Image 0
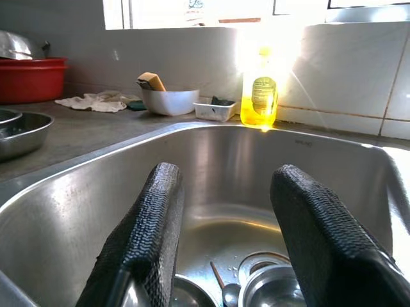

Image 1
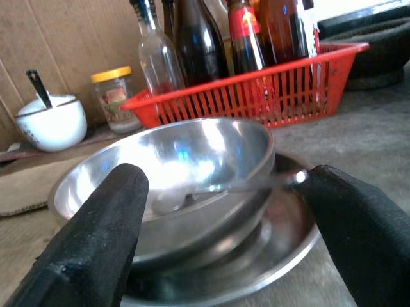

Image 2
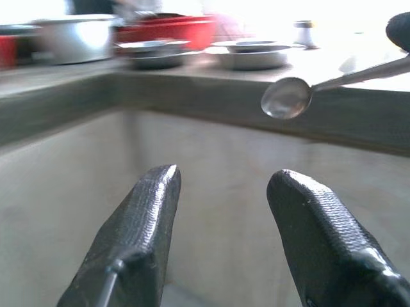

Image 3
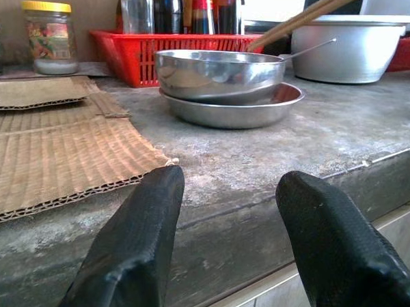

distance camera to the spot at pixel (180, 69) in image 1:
35cm
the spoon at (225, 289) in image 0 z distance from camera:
39cm
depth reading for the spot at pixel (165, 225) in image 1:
11cm
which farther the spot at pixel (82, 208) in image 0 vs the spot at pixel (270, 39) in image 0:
The spot at pixel (270, 39) in image 0
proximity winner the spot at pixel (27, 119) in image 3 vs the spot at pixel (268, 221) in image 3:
The spot at pixel (268, 221) in image 3
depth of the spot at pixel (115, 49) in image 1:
52cm
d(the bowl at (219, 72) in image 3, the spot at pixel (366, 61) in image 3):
39cm
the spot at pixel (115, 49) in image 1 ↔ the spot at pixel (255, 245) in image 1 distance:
50cm
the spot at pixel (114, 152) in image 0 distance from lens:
35cm
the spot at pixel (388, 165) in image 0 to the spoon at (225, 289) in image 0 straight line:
32cm
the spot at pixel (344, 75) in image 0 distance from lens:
47cm
